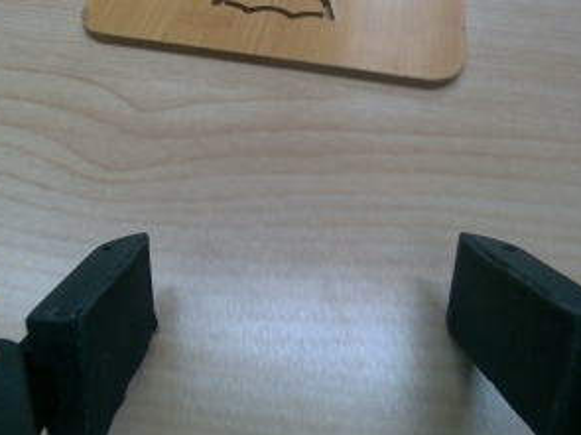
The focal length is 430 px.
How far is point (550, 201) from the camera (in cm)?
12.2
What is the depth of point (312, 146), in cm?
13.2
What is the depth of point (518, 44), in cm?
15.4
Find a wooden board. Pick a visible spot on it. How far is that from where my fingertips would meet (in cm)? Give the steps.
Where the fingertips would meet: at (297, 260), depth: about 11.2 cm
Wooden board: at (394, 38), depth: about 15.2 cm
Forward = object depth - fingertip depth = 15.2 - 11.2 = 4.0 cm
Right of the fingertips: about 3.8 cm
Down from the fingertips: about -7.7 cm
Straight-line distance = sqrt(forward^2 + right^2 + down^2) = sqrt(4.0^2 + 3.8^2 + (-7.7)^2) = 9.5 cm
